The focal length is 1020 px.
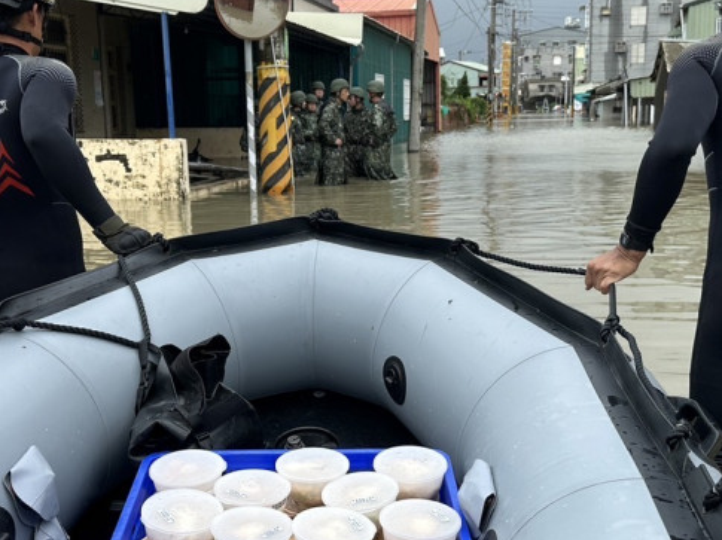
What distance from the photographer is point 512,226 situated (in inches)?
443

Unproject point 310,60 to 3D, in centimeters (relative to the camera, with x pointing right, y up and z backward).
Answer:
(-114, 469, -2289)

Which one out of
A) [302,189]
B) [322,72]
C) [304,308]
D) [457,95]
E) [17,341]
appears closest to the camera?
[17,341]

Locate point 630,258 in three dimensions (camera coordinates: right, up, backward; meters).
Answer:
(0.76, 0.03, -2.87)

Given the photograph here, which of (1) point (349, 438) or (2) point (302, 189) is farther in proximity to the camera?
(2) point (302, 189)

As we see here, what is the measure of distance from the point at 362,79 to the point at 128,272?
2415 cm

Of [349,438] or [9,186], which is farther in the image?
[349,438]

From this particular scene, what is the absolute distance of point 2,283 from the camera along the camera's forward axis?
10.3 feet

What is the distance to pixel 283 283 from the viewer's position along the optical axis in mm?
3636

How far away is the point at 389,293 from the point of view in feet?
11.3

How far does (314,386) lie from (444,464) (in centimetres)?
132

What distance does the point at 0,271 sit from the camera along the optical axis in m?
3.15

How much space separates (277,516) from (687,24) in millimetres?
44606

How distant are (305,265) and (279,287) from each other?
13 cm

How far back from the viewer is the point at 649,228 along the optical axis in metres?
2.89

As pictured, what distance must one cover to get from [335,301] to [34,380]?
1.29 metres

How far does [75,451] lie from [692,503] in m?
1.56

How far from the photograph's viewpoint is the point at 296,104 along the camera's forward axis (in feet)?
56.3

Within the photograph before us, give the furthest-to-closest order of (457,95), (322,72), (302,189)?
(457,95), (322,72), (302,189)

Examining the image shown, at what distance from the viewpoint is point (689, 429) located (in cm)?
210

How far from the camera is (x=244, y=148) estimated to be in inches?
727

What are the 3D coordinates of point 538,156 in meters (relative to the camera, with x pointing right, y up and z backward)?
(4.20, 2.68, -24.25)

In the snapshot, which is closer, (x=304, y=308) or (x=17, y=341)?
(x=17, y=341)
